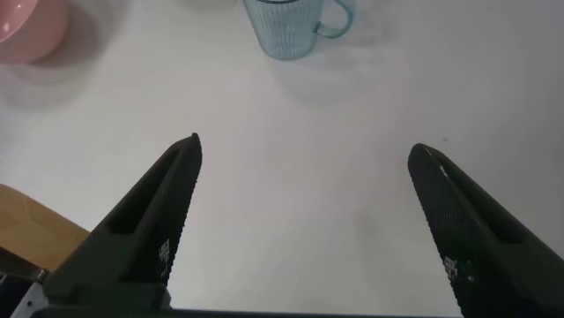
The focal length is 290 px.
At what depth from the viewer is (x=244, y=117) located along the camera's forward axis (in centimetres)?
32.7

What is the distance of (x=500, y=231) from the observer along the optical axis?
0.268 ft

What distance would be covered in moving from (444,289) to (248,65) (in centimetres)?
32.0

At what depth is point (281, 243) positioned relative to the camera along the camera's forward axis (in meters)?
0.303

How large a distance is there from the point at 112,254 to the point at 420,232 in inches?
11.80

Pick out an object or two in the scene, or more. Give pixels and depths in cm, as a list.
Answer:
- cup [286,26]: 25.7 cm

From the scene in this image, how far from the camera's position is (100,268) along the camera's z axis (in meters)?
0.067

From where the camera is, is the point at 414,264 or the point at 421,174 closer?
the point at 421,174

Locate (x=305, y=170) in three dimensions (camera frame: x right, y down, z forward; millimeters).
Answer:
(28, 9, 314)

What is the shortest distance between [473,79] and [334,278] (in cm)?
26.9

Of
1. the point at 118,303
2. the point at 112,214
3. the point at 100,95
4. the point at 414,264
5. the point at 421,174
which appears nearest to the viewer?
the point at 118,303

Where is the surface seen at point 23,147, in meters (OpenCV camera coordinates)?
(-0.305, -0.018, 0.337)

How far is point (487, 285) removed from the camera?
0.076m

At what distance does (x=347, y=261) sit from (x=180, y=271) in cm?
17.8

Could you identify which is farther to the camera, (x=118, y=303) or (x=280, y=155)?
(x=280, y=155)

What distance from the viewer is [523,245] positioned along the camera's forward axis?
0.076 m

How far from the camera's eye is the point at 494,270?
0.242 ft

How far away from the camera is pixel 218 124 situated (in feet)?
1.074
